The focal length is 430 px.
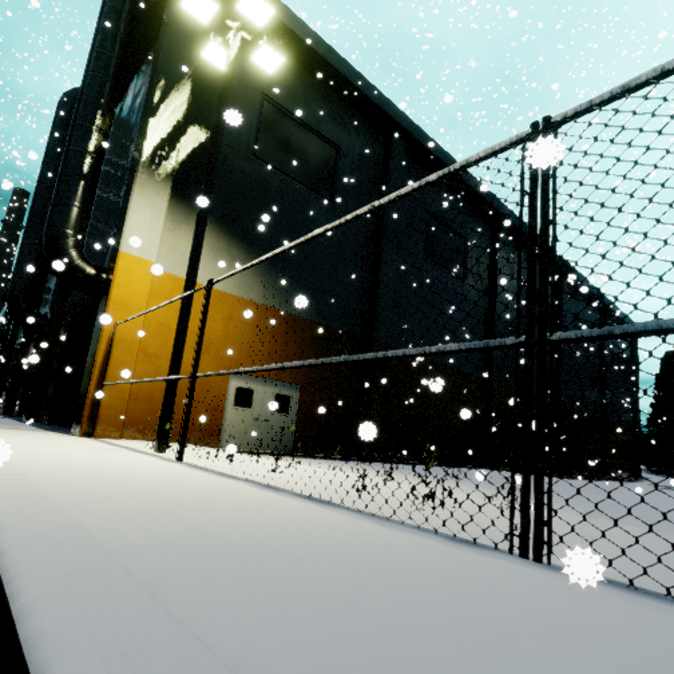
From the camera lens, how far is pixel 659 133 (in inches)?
99.4

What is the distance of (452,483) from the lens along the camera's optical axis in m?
10.2

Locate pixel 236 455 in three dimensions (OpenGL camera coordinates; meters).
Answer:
(-2.32, -2.75, -9.79)

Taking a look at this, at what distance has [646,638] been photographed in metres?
1.48

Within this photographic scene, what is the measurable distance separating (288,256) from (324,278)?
1.83 metres

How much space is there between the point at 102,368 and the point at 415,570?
441 inches

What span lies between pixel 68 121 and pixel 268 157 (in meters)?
12.6

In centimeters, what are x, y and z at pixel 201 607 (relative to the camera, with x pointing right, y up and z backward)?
(-45, -90, -139)

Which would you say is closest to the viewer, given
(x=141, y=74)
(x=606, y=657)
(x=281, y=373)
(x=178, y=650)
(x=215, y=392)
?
(x=178, y=650)

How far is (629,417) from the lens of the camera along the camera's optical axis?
4315 cm

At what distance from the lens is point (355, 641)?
4.03 ft

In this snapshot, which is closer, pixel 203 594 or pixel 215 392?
pixel 203 594

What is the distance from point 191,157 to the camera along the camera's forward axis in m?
14.1

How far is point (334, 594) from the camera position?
1611 millimetres

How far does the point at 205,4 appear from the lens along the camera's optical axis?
9.91 metres

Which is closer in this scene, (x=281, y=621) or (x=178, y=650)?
(x=178, y=650)

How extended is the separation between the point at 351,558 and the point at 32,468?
3.68m

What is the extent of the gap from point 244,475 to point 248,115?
1410 cm

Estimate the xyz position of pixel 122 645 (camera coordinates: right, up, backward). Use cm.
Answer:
(-53, -77, -104)

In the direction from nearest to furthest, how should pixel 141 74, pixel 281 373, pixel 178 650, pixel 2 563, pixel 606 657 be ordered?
pixel 178 650, pixel 606 657, pixel 2 563, pixel 281 373, pixel 141 74

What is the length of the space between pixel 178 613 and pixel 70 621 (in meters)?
0.31

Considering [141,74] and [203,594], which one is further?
[141,74]

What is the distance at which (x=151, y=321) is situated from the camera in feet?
41.5
